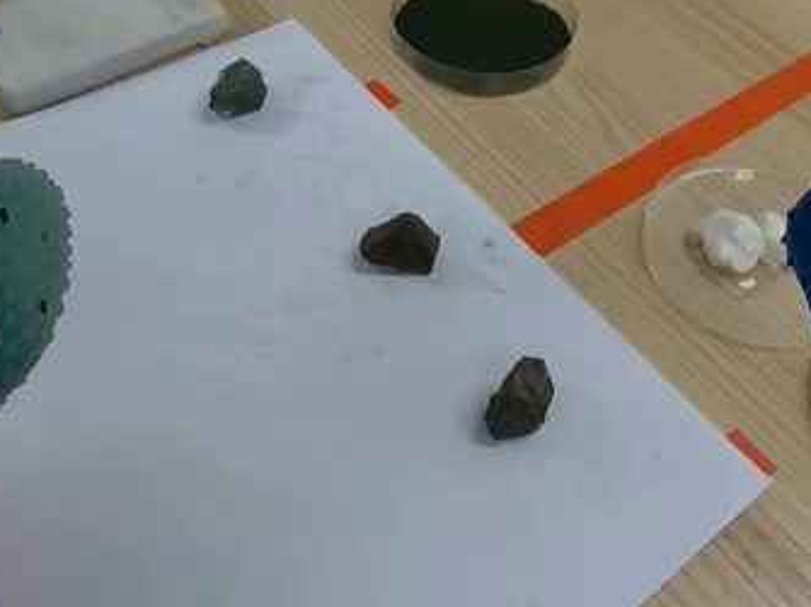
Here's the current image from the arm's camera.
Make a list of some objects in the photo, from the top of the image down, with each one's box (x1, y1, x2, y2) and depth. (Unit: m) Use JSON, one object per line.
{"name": "dark rock", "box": [208, 60, 266, 118], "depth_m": 0.394}
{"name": "white cotton ball", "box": [695, 210, 765, 273], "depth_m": 0.369}
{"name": "dark rock", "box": [358, 213, 441, 276], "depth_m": 0.350}
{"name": "white cotton ball", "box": [758, 213, 789, 268], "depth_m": 0.378}
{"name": "dark rock", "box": [484, 358, 554, 440], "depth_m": 0.306}

